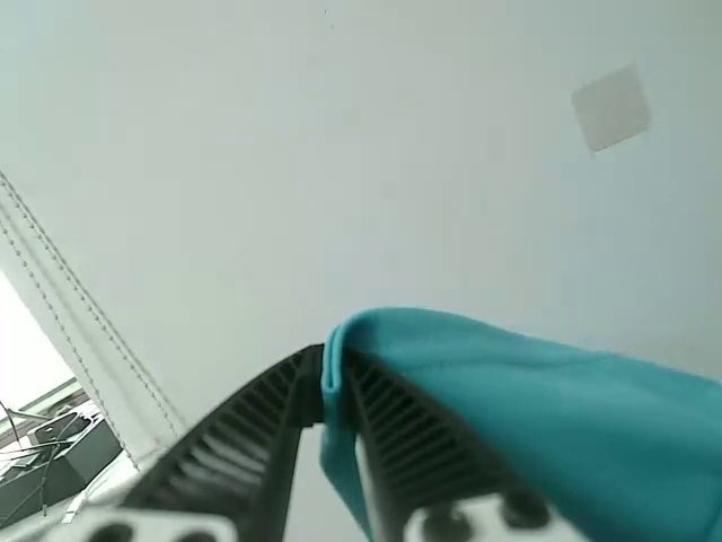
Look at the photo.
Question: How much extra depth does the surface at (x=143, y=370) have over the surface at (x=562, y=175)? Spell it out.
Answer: Nine centimetres.

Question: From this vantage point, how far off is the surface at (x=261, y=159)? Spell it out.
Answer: Fifty centimetres.

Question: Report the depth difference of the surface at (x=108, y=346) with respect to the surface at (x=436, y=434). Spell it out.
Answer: Forty-seven centimetres.

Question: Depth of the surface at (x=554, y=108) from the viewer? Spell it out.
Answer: Forty-seven centimetres.

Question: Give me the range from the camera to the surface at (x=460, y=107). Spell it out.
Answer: Forty-eight centimetres.

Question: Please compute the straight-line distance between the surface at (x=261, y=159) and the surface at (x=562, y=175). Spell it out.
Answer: Twenty-nine centimetres.

